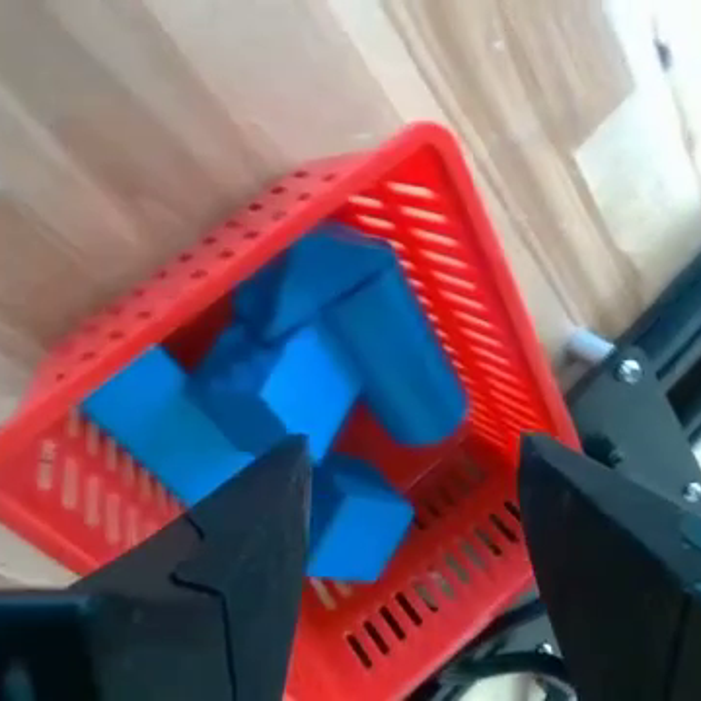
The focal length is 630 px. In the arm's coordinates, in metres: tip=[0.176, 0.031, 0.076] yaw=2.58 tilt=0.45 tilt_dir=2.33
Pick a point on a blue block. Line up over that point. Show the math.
Blue block: pixel (359, 509)
Going straight down, the gripper lands at: (298, 323)
Offset right in the image ≈ 0.017 m
Offset up in the image ≈ -0.066 m
Image right, in the arm's axes = (cos(yaw), sin(yaw)) = (cos(2.58), sin(2.58)) = (-0.846, 0.533)
Image up, in the arm's axes = (-sin(yaw), cos(yaw)) = (-0.533, -0.846)
Move = offset right × image right + offset up × image up = 0.017 × (-0.846, 0.533) + (-0.066) × (-0.533, -0.846) = (0.021, 0.065) m
Target = tip + move = (0.176, 0.031) + (0.021, 0.065) = (0.197, 0.096) m
Length of the move = √(0.021² + 0.065²) = 0.068 m
Lined up before moving (within 0.02 m)? 0.068 ≥ 0.02, so no
